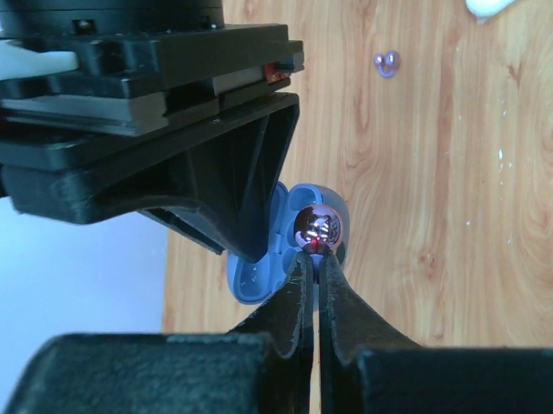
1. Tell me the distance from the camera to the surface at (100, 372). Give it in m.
The range from the camera to the surface at (100, 372) is 0.034 m.
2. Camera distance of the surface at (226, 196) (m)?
The photo places the surface at (226, 196) at a depth of 0.151 m.
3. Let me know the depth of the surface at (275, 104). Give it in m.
From the viewpoint of this photo, the surface at (275, 104) is 0.142 m away.
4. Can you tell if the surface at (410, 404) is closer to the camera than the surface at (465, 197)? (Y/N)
Y
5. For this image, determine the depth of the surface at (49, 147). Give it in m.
The photo places the surface at (49, 147) at a depth of 0.077 m.
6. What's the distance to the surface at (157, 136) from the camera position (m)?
Judging by eye, the surface at (157, 136) is 0.095 m from the camera.
